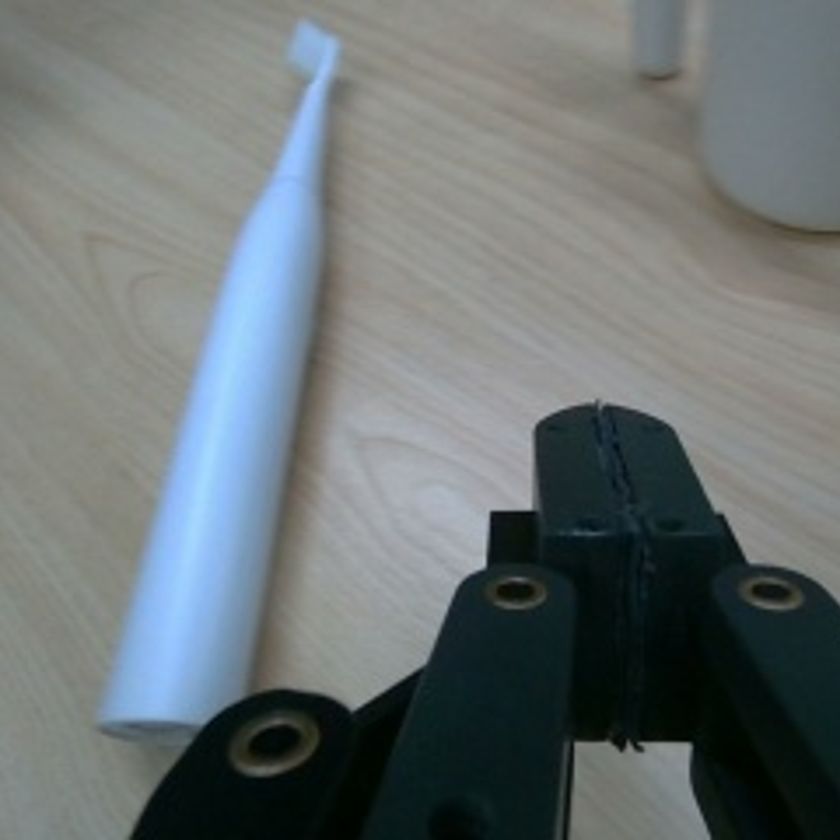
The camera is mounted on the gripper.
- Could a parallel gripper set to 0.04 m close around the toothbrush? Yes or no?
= Yes
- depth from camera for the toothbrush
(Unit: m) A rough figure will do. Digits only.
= 0.17
